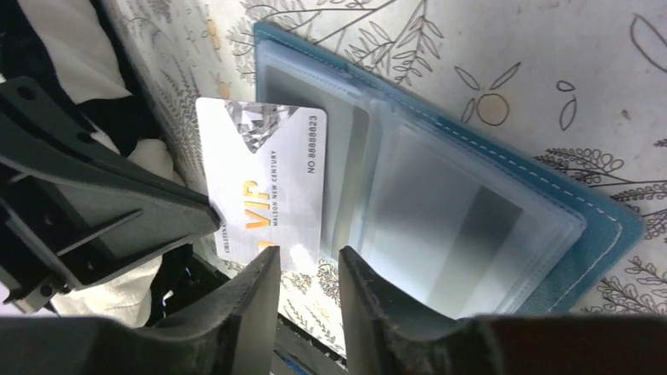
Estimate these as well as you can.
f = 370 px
Which way, left or right, should the whitish printed card be dragged across the image to reach the card holder at (493, 237)?

Right

To be placed on the whitish printed card, does the card holder at (493, 237) have to go down or up in the frame?

Up

